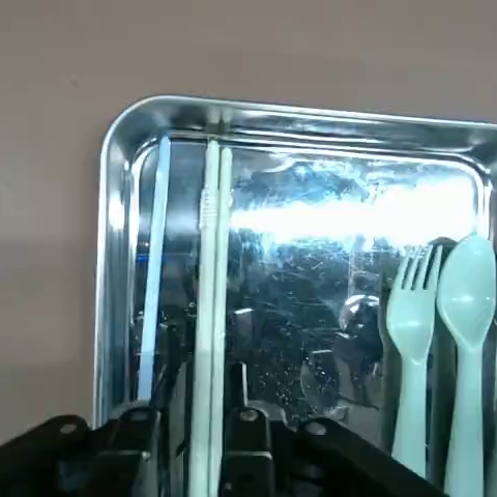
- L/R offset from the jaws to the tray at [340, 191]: Right: 6.2 centimetres.
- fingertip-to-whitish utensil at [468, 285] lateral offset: Right: 12.2 centimetres.
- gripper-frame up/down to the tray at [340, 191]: Up: 7.6 centimetres.
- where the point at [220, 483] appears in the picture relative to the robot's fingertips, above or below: Below.
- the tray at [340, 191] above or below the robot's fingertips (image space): Above.
